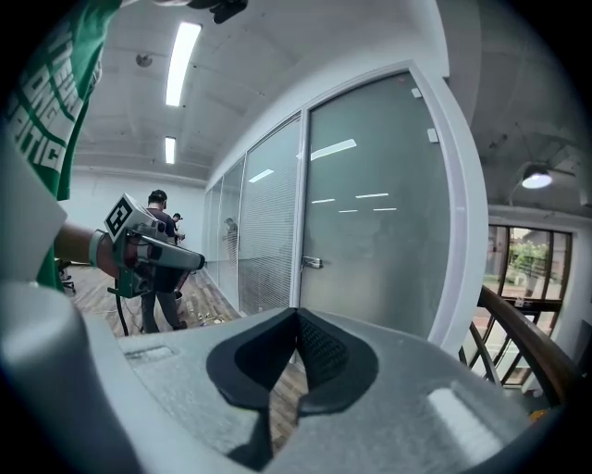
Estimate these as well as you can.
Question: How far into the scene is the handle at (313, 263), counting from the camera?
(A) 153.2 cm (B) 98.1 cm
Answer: B

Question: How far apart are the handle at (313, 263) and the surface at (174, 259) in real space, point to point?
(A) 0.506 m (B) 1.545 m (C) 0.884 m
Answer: C

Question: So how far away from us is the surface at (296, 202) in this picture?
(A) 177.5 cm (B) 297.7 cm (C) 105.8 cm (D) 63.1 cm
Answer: C

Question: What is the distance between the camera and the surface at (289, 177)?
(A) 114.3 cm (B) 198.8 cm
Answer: A

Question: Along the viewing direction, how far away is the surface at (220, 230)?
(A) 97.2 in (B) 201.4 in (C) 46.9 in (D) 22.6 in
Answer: A

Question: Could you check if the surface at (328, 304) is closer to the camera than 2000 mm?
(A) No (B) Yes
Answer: B

